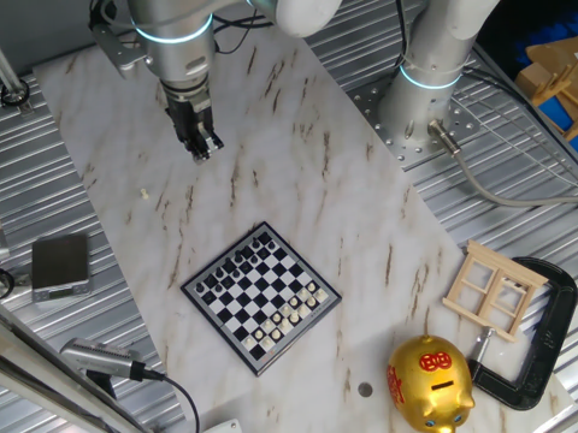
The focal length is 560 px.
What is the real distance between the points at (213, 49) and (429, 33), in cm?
42.9
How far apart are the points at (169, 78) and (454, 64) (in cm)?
55.7
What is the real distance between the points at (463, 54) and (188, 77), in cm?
54.1
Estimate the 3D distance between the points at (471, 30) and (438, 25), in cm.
5.9
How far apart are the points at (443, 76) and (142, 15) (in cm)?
61.3
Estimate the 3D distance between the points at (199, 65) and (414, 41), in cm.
46.7
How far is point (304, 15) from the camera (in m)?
0.629
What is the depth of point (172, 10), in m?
0.641
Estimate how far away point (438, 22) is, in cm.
94.7
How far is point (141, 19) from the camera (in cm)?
66.3
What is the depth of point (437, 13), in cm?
93.8
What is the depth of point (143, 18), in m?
0.658
